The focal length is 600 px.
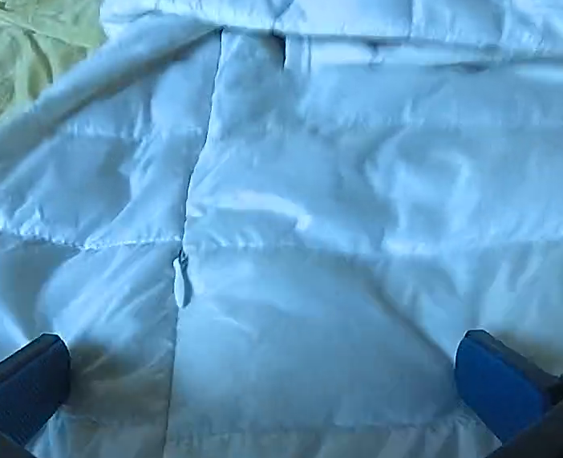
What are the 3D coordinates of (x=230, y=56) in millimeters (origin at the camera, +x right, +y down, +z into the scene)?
(-21, -70, 239)

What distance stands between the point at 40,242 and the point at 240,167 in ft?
0.214

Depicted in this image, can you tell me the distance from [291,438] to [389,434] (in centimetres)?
2.0

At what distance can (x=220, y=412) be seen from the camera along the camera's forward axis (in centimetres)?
12.2

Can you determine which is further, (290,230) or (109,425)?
(290,230)

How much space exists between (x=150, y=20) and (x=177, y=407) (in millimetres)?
182

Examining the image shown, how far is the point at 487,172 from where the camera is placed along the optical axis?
182 millimetres

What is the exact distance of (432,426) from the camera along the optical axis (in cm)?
12.0

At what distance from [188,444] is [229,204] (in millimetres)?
77

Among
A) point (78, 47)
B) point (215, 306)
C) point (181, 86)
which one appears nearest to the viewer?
point (215, 306)

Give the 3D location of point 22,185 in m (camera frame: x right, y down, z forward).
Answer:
(-0.082, -0.013, 0.179)

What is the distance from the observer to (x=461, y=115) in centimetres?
20.8

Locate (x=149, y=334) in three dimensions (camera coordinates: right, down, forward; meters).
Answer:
(-0.031, 0.025, 0.140)

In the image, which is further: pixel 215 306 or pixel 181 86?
pixel 181 86

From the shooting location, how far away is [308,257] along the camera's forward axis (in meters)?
0.157

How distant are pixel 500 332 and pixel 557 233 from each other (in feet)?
0.147

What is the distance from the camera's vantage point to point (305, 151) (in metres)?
0.191

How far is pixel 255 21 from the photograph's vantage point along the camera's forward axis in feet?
0.790

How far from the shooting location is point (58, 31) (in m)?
0.306

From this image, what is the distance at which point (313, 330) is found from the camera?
140 mm

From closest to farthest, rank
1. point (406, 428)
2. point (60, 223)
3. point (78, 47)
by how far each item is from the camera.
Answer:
point (406, 428)
point (60, 223)
point (78, 47)

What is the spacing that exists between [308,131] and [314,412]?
0.344ft
